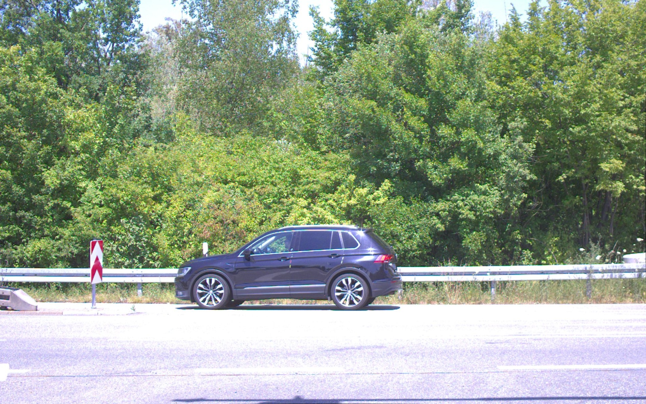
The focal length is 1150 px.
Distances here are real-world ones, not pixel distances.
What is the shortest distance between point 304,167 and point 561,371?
721 inches

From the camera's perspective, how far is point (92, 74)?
3262cm

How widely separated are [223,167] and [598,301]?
11.1m

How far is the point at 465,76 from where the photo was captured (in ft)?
87.0

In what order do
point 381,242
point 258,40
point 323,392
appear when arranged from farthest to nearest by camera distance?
1. point 258,40
2. point 381,242
3. point 323,392

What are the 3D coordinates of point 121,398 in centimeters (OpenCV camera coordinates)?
(-162, 161, 935)

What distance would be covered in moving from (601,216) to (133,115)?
1275cm

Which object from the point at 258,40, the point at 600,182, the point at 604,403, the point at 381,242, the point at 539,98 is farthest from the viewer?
the point at 258,40

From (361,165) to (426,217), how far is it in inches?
92.5

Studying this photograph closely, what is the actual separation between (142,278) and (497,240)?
853cm

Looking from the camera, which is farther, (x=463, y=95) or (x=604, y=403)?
(x=463, y=95)

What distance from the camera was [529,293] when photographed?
24.5 m

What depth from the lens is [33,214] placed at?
2869 cm

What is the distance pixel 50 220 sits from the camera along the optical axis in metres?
28.6

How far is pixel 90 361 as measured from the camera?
1205 centimetres

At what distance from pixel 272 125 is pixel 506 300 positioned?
50.2 feet

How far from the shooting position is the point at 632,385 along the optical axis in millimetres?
9873

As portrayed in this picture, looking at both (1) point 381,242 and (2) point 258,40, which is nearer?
(1) point 381,242

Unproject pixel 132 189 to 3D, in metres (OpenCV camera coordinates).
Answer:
(-4.62, -0.21, 28.31)

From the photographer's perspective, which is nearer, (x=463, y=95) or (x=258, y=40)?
(x=463, y=95)

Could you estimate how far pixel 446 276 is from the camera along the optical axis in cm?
2457

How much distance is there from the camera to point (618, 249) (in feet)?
95.6

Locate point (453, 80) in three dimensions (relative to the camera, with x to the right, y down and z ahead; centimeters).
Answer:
(303, -266, 2639)
